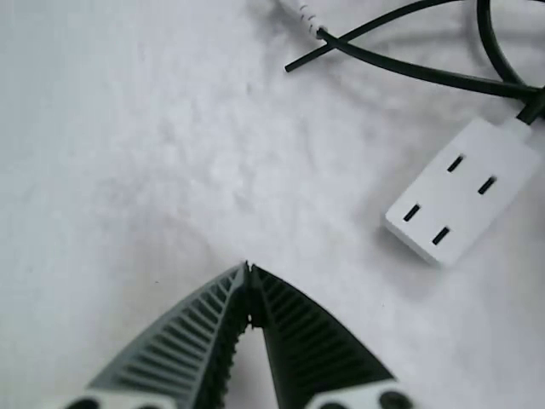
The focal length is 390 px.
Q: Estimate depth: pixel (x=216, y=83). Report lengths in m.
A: ~0.18 metres.
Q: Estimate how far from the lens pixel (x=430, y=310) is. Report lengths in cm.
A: ~13 centimetres.
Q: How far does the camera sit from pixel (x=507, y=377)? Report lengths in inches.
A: ~5 inches.
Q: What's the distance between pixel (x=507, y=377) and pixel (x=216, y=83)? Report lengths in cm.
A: ~16 centimetres.
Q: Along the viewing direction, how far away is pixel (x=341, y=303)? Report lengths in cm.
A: ~14 centimetres.
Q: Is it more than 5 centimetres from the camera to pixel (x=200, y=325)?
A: Yes.
